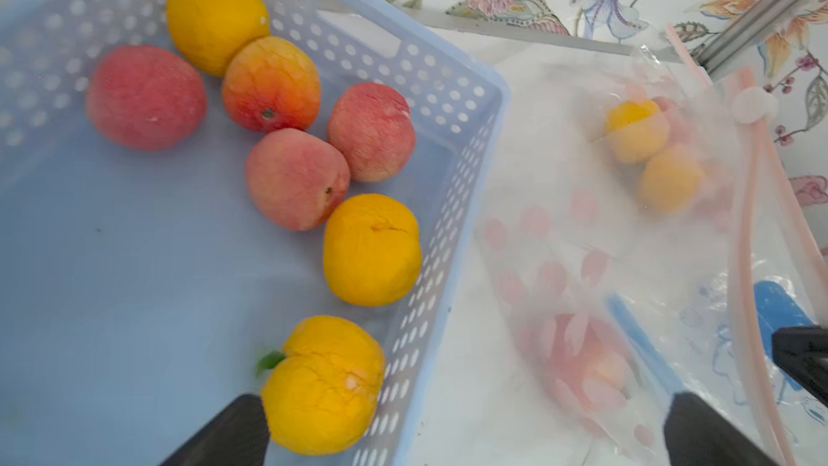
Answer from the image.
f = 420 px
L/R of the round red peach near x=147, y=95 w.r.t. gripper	left
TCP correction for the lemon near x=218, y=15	16.2 centimetres to the left and 5.5 centimetres up
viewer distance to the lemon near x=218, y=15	27.2 centimetres
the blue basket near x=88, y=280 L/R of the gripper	left
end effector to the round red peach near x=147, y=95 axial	16.9 centimetres
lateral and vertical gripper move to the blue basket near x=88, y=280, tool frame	20.4 centimetres to the left and 5.8 centimetres down
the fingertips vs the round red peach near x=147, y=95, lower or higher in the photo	lower
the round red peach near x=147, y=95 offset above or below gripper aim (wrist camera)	2.2 centimetres up
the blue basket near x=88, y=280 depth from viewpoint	22.5 centimetres
